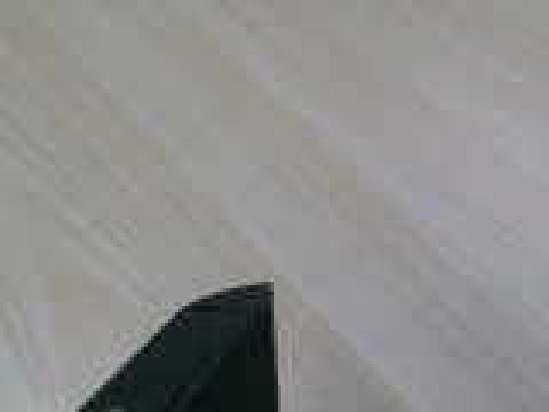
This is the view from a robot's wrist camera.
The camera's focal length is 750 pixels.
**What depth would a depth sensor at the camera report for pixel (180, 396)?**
7.2 centimeters or so.

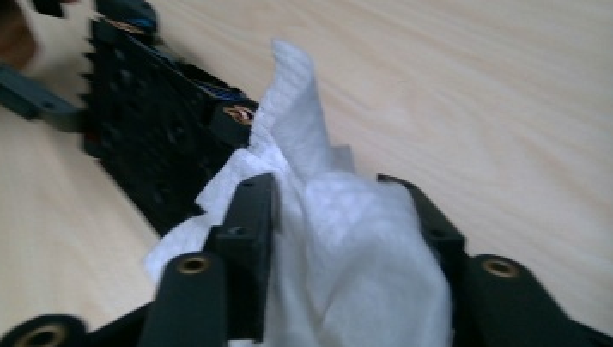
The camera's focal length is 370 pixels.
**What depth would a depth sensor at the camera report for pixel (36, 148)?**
22.4 centimeters or so.

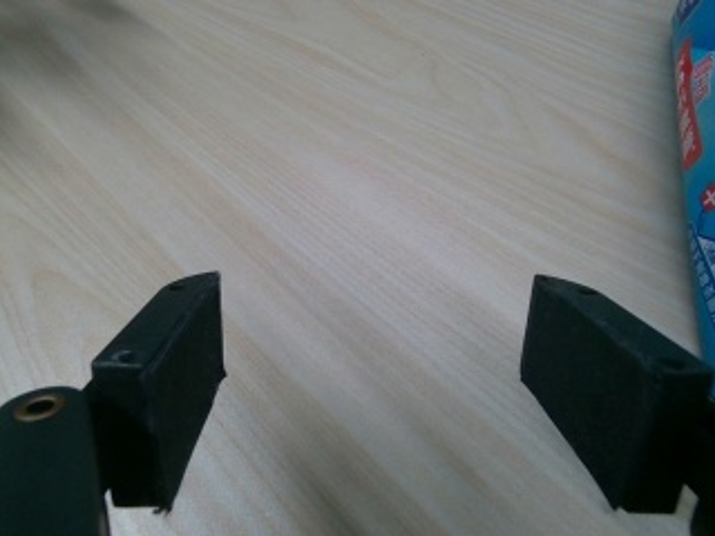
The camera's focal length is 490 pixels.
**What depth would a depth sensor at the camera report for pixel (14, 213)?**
17.6 centimeters or so.

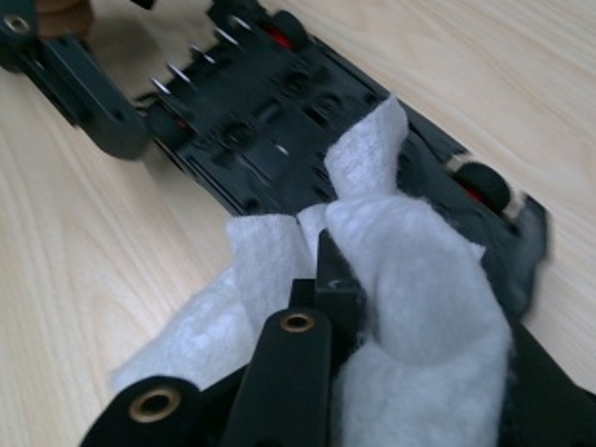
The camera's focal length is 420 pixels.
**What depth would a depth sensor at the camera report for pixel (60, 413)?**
13.6 centimeters or so.

